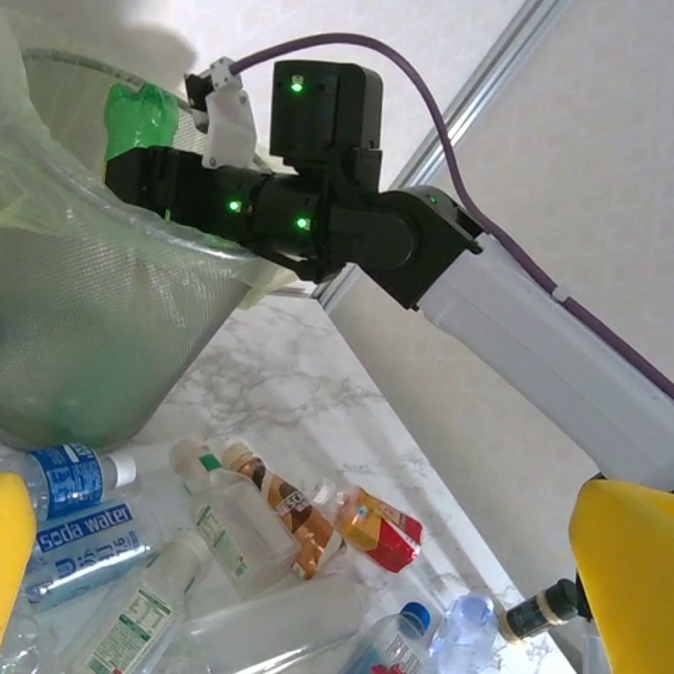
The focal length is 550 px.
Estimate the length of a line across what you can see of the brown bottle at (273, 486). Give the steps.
Real span: about 15.9 cm
Opposite edges: (243, 443), (325, 563)
Span in the image = sqrt((325 - 243)^2 + (563 - 443)^2) = 145 px
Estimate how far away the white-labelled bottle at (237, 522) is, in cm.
53.7
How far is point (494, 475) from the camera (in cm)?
84.5
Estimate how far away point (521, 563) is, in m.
0.81
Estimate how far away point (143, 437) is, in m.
0.59
